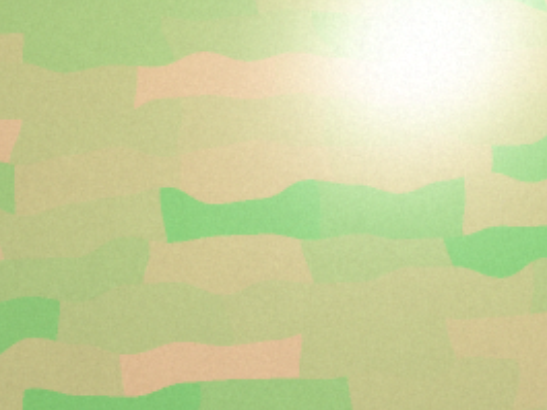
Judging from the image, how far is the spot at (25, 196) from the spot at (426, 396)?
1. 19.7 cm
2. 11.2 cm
2
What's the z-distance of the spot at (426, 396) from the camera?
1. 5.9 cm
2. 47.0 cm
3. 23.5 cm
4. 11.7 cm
3
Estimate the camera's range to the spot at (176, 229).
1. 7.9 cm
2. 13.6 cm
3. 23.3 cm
3
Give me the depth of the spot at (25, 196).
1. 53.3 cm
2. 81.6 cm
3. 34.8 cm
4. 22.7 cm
4
